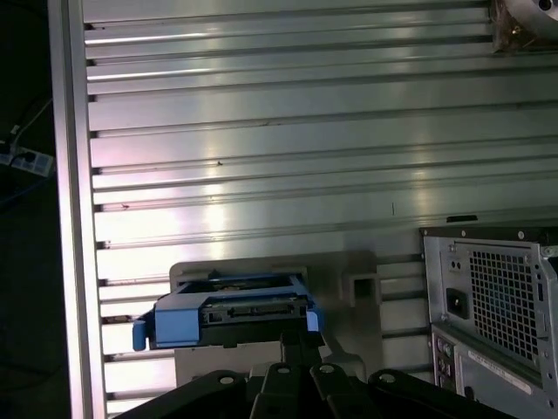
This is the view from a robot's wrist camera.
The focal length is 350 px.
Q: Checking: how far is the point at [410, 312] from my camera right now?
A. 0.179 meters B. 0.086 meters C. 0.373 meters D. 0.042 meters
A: C
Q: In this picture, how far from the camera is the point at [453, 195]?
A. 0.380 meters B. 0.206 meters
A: A
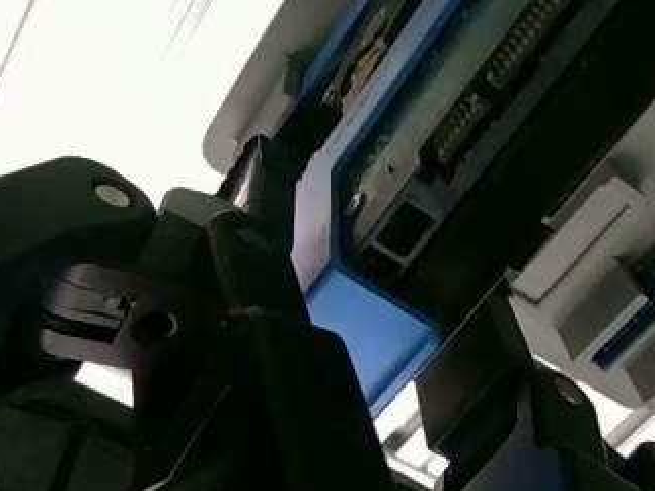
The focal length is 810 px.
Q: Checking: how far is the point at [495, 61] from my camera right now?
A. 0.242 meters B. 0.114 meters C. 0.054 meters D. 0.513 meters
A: B
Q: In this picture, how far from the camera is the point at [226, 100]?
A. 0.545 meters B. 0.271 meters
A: B
